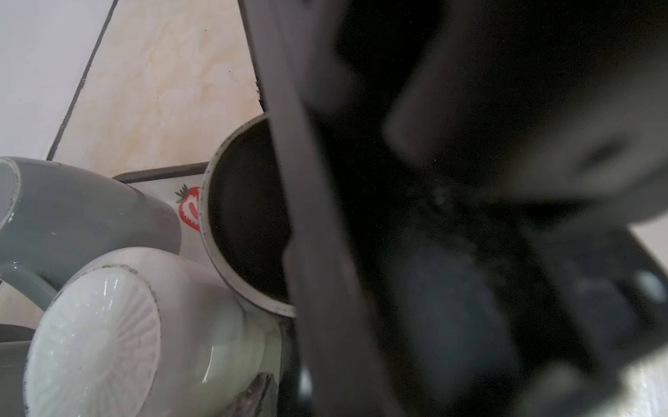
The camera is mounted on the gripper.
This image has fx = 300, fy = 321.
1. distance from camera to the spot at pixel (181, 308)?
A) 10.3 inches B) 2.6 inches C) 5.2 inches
C
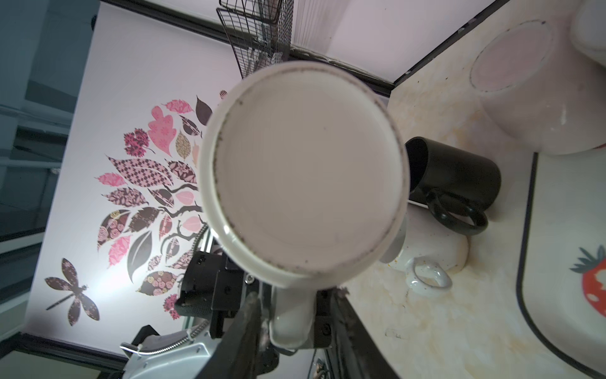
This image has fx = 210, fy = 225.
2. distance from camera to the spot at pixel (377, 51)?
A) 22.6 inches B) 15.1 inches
A
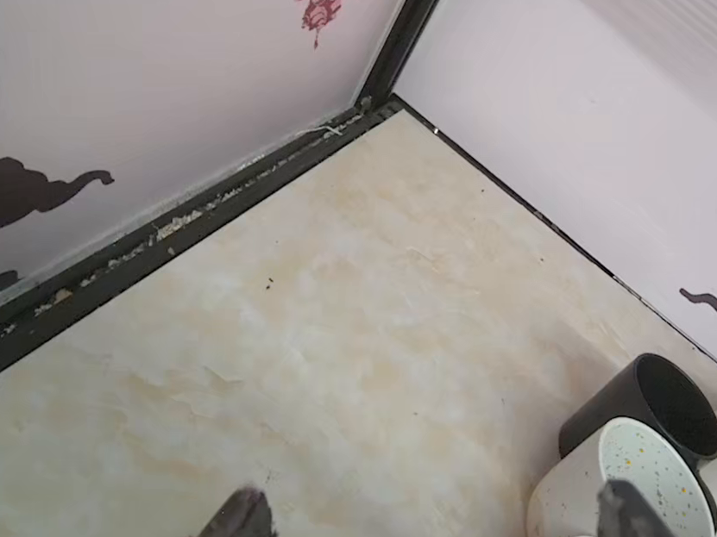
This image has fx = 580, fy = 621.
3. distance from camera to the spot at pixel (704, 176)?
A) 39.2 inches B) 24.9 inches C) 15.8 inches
B
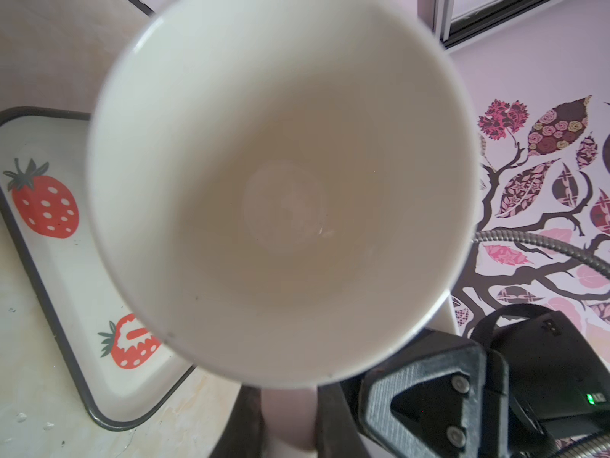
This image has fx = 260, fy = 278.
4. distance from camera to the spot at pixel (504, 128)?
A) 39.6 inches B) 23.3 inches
B
